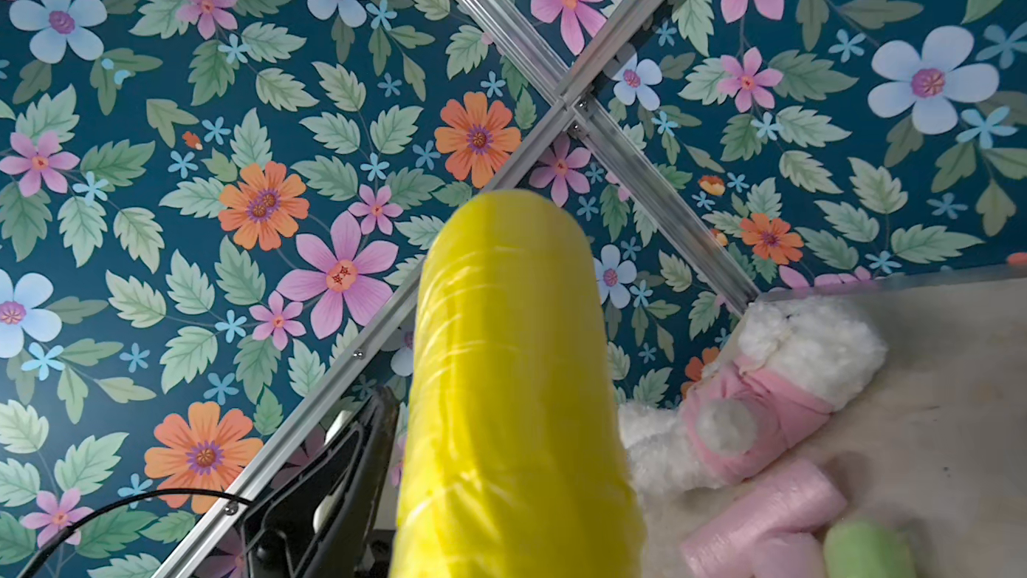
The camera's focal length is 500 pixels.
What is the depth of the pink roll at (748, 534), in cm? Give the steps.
Actual size: about 13.4 cm
Edge pixels: (695, 575), (826, 476)
Size in the image = sqrt((826 - 695)^2 + (575 - 476)^2) = 164 px
Depth = focal length * actual size / size in the image = 500 * 13.4 / 164 = 40.9 cm
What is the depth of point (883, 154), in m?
0.478
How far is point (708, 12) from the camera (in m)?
0.481
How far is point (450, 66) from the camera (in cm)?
66.9
